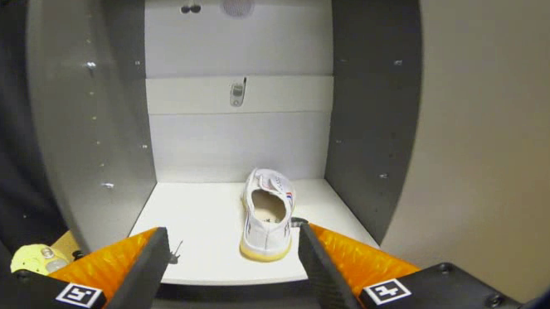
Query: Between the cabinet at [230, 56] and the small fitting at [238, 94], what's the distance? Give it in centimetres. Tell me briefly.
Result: Approximately 7.5 cm.
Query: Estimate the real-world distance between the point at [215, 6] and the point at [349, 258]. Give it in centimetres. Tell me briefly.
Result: Around 45.4 cm, point to point.
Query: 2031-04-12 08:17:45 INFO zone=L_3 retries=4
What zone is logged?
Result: The logged zone is L_3.
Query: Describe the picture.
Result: A gripper with orange-lined fingers faces an open cabinet with white and dark grey panels, where a white shoe sits on the bottom shelf.
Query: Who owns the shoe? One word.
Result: Unknown
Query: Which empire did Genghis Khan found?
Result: The Mongol Empire
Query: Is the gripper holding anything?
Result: No, the gripper isn't holding anything.
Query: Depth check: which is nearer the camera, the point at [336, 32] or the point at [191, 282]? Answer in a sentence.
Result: I'd say the point at [191, 282].
